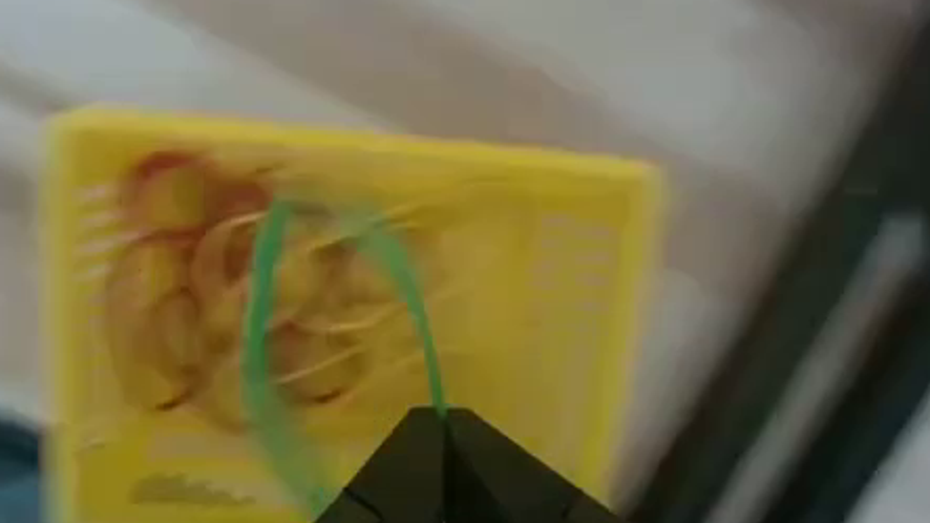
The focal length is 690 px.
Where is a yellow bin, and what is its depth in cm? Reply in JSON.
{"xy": [584, 332], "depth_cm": 20.7}
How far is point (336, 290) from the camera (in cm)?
22.7
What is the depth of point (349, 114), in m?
0.221
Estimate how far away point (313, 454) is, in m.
0.240
